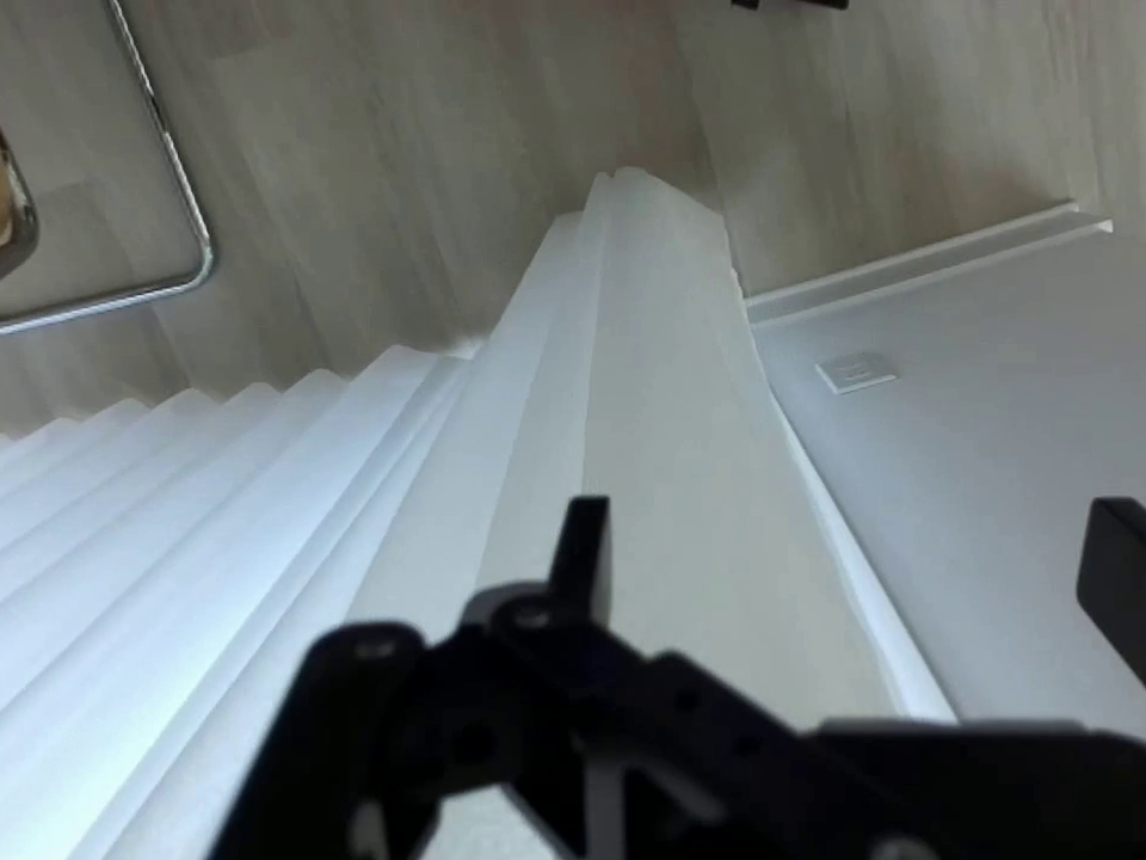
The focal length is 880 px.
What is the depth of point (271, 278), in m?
1.428
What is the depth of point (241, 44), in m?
1.316
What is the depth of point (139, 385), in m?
1.477
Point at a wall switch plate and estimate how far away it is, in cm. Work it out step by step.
Position in the image: (856, 372)
Opposite edges: (825, 380), (886, 362)
Span in pixels = √((886 - 825)² + (380 - 362)²) = 64 px
Actual span ≈ 7.6 cm
Distance = focal length · actual span / span in pixels = 880 · 7.6 / 64 = 104.5 cm
